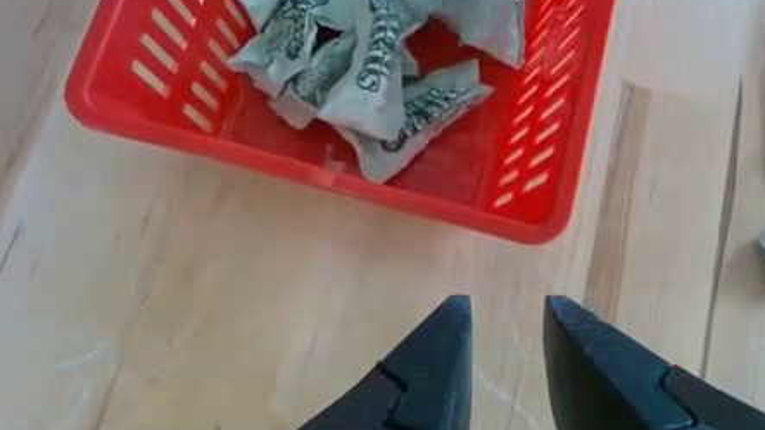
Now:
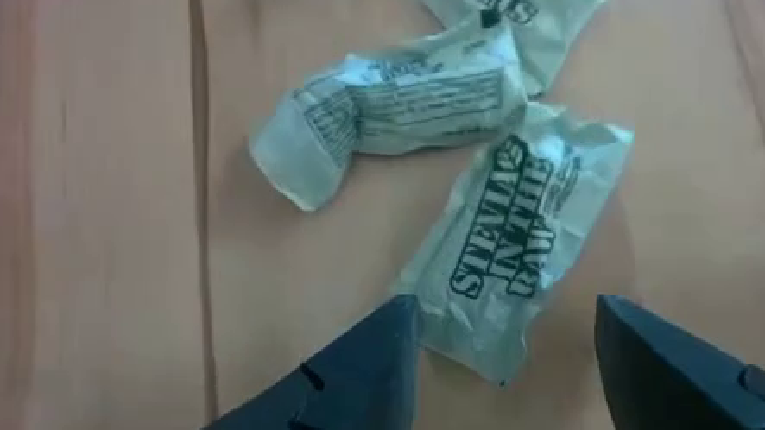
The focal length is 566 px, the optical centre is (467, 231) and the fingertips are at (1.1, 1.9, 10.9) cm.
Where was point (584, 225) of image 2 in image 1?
out of view
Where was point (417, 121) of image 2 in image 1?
out of view
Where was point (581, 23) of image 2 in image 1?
out of view
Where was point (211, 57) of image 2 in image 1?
[737, 185]
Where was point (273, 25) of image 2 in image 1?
out of view
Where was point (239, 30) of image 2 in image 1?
[755, 173]
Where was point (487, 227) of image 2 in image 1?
out of view
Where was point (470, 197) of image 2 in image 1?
out of view
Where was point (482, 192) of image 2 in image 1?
out of view
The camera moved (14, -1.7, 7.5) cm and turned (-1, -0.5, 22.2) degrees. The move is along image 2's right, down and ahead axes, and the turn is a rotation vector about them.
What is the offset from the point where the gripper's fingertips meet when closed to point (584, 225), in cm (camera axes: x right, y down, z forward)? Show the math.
In image 1: out of view, so can't triangulate
Depth by eye ≈ 11.4 cm
Right of the camera = (x - centre x) × depth / focal length = (584 - 467) × 11.4 / 566 = 2.4 cm
Down from the camera = (y - centre y) × depth / focal length = (225 - 231) × 11.4 / 566 = -0.1 cm
From the fingertips = (right, down, depth) - fingertips = (2.4, -0.1, 11.4) - (1.1, 1.9, 10.9) = (1.3, -2.0, 0.5) cm
Would the fingertips close on that exact spot? maybe
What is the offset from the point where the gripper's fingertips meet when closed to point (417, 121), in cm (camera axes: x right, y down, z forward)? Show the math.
In image 1: out of view, so can't triangulate
Depth by eye ≈ 11.3 cm
Right of the camera = (x - centre x) × depth / focal length = (417 - 467) × 11.3 / 566 = -1.0 cm
Down from the camera = (y - centre y) × depth / focal length = (121 - 231) × 11.3 / 566 = -2.2 cm
From the fingertips = (right, down, depth) - fingertips = (-1.0, -2.2, 11.3) - (1.1, 1.9, 10.9) = (-2.1, -4.1, 0.4) cm
Would the fingertips close on that exact spot? no
